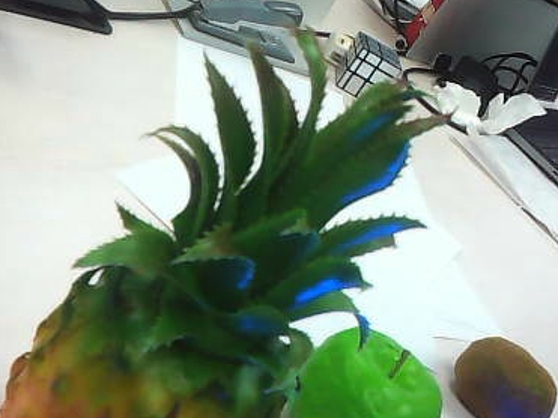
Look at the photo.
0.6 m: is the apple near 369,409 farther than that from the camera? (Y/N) N
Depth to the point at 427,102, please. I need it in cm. In camera coordinates, the point at 427,102 has a depth of 95.9 cm.
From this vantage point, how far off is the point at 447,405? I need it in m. The z-distance from the camera to the point at 447,405 is 0.474 m.
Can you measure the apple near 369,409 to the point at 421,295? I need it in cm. The segment joining the apple near 369,409 and the point at 421,295 has a length of 24.2 cm.
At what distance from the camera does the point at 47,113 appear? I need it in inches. Along the camera's viewing axis, the point at 47,113 is 19.0 in out.
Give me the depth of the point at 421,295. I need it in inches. Relative to the camera, the point at 421,295 sits at a depth of 22.2 in.
